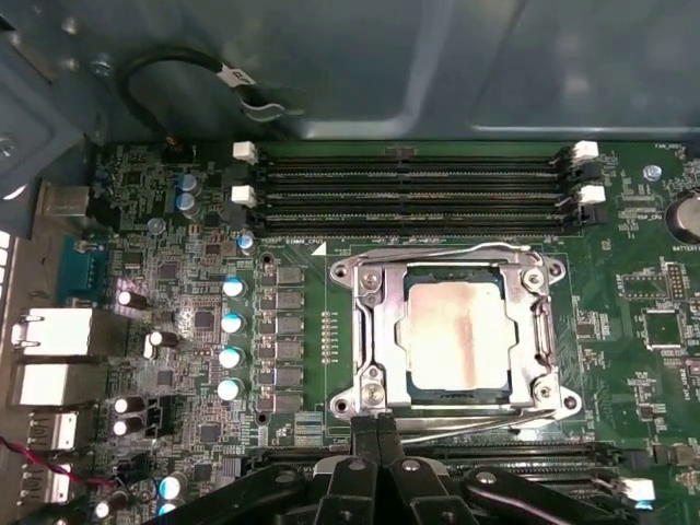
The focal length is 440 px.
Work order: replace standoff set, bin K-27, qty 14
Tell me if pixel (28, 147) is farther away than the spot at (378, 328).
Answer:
Nope
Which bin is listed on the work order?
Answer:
Bin K-27
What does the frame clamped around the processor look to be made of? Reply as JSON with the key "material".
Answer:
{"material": "metal"}
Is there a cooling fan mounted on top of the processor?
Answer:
No, there's no fan on it.
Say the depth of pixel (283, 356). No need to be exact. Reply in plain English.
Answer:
Pixel (283, 356) appears at a camera distance of 7 in.
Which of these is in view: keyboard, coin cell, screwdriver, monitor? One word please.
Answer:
Battery
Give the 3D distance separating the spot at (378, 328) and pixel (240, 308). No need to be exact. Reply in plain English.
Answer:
As the crow flies, the spot at (378, 328) to pixel (240, 308) is 2 in.
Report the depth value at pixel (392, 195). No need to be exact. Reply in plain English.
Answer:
The camera sees pixel (392, 195) at a depth of 8 in.
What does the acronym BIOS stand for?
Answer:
Basic Input/Output System
